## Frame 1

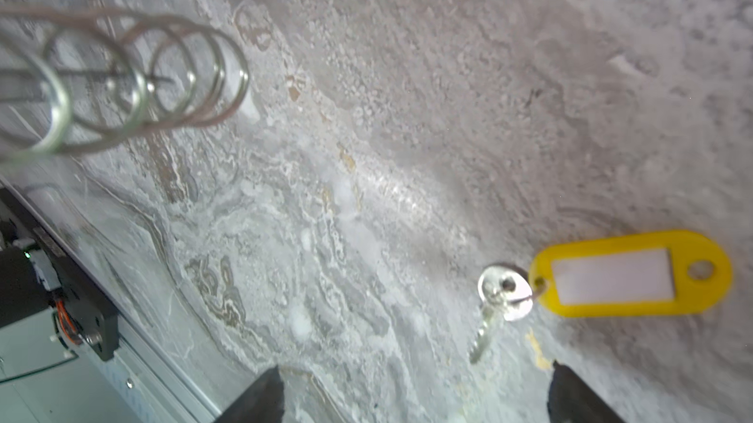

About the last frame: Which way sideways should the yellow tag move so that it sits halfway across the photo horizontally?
Left
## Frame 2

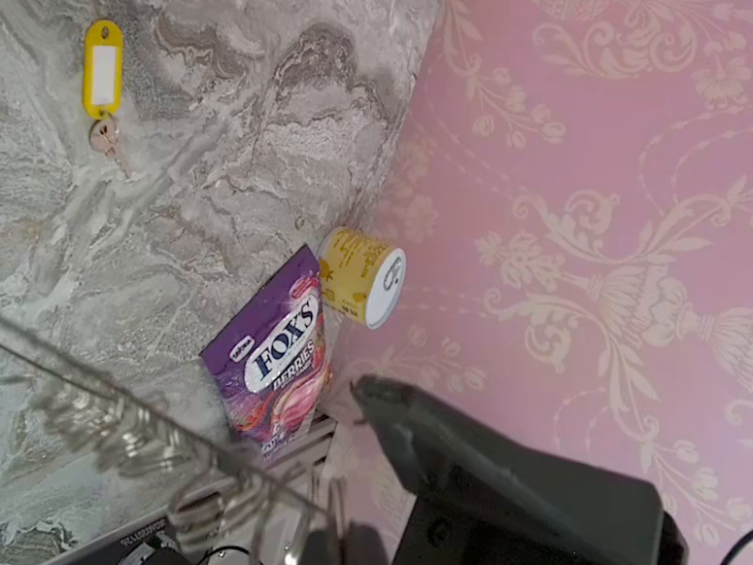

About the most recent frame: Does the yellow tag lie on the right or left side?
Left
